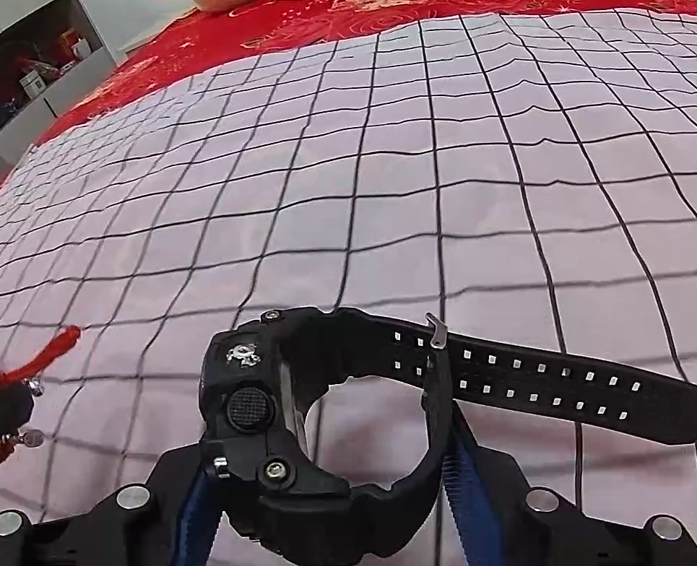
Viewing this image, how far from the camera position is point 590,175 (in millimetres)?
216

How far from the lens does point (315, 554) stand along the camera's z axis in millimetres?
80

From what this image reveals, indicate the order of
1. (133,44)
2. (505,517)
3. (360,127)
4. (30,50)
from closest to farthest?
(505,517), (360,127), (133,44), (30,50)

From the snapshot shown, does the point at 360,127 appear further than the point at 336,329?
Yes

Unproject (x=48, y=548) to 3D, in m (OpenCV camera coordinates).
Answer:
(-0.056, 0.048, 0.057)

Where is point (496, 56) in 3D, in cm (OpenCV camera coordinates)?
(12.9, -19.8, 33.6)

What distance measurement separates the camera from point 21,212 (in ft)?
1.341

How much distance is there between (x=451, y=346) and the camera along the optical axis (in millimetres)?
111

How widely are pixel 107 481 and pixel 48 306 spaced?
15.8cm

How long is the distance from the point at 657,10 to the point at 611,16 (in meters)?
0.120

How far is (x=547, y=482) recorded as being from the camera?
0.407ft

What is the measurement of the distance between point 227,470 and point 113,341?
7.06 inches

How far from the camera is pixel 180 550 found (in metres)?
0.063

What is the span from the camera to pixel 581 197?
0.206 m

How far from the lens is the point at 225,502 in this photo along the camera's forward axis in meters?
0.082

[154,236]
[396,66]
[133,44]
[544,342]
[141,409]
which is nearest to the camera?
[544,342]

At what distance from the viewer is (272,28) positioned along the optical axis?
0.623 meters

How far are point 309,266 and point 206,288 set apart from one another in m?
0.058

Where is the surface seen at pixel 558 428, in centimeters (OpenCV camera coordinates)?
(7.3, 4.9, 13.5)

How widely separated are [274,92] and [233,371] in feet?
1.187

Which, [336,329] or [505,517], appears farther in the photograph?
[336,329]

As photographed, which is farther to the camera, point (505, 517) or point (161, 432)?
point (161, 432)

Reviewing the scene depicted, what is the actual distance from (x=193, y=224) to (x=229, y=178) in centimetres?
4.8
